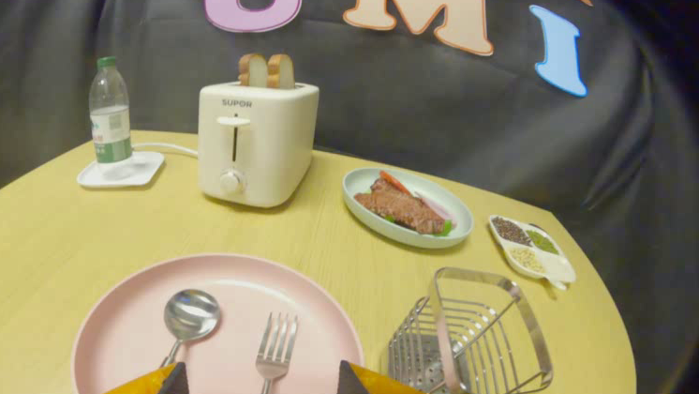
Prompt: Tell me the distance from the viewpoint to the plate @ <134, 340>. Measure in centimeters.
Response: 16.6 cm

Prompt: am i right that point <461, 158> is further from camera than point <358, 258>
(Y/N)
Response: Y

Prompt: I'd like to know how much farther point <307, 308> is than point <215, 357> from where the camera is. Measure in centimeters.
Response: 5.9 cm

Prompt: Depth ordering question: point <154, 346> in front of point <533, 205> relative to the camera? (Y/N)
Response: Y

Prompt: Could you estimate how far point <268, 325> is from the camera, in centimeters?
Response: 21.9 cm

